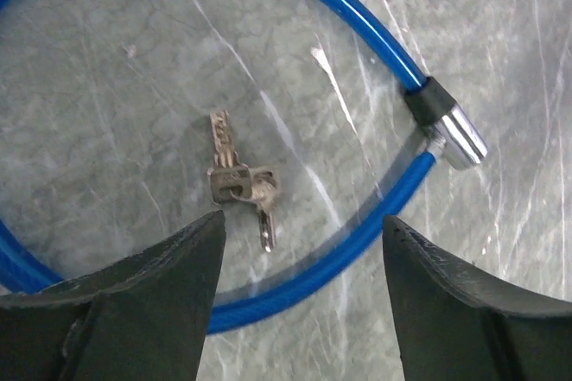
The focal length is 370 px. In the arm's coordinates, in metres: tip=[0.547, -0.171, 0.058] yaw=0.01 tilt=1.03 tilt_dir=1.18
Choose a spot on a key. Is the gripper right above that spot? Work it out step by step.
Key: at (229, 174)
Where the gripper would land: (265, 214)
Offset right in the image ≈ -0.019 m
Offset up in the image ≈ 0.018 m
Image right, in the arm's axes = (cos(yaw), sin(yaw)) = (cos(0.01), sin(0.01)) = (1.000, 0.010)
Image up, in the arm's axes = (-sin(yaw), cos(yaw)) = (-0.010, 1.000)
Move = offset right · image right + offset up · image up = -0.019 · (1.000, 0.010) + 0.018 · (-0.010, 1.000) = (-0.019, 0.018) m
Goal = tip + move = (0.547, -0.171) + (-0.019, 0.018) = (0.528, -0.153) m
Distance to move = √((-0.019)² + 0.018²) = 0.026 m
Lined up (within 0.02 m)? 0.026 ≥ 0.02, so no
